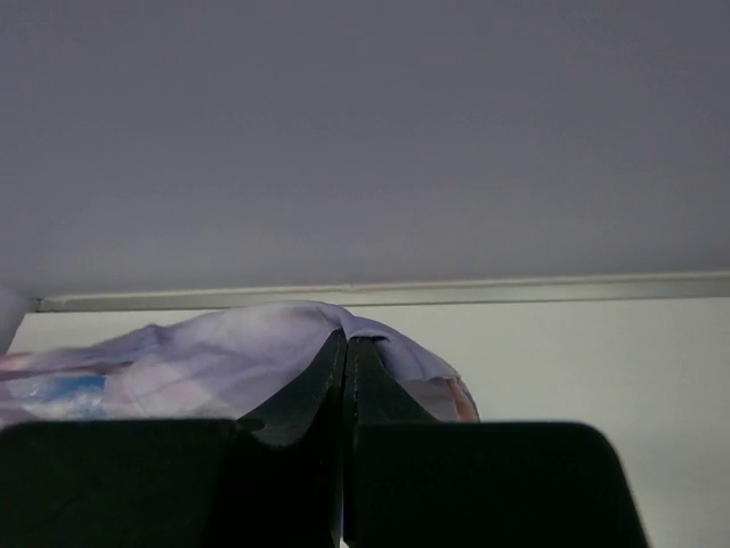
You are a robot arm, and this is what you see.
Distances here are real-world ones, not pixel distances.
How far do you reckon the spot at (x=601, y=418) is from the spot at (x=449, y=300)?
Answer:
21.7 cm.
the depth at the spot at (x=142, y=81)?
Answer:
35.4 cm.
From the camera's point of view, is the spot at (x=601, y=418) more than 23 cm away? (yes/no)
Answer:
Yes.
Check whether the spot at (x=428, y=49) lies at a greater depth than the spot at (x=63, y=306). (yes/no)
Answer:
No.
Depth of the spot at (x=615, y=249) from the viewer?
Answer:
49.3 cm.
